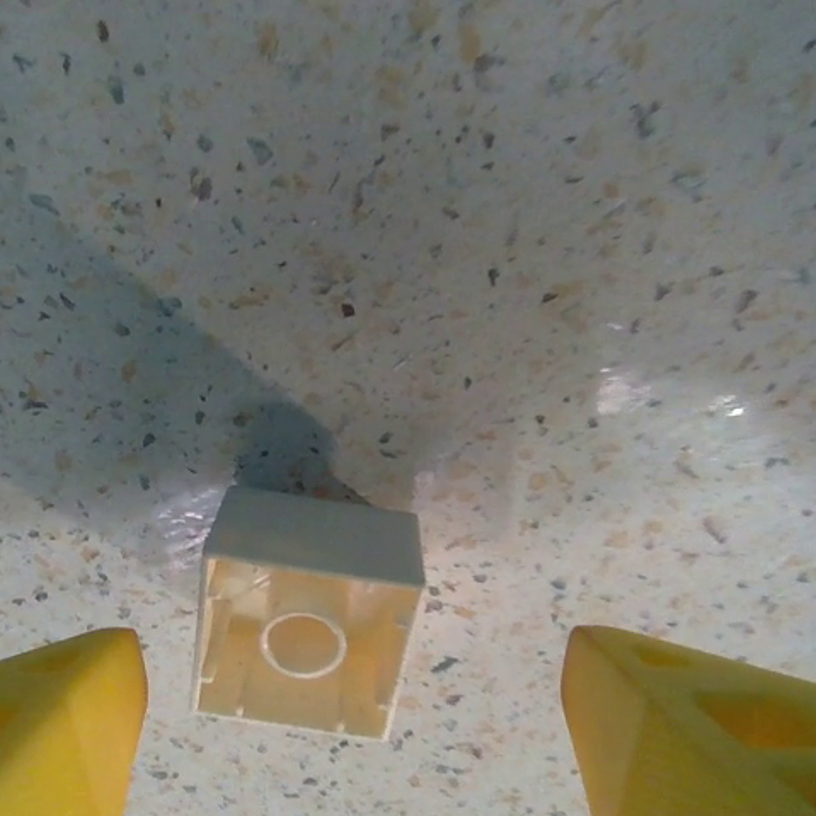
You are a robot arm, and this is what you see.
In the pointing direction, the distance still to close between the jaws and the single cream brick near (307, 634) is 0.6 centimeters.
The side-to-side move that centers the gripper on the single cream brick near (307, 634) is 0.7 centimeters left.
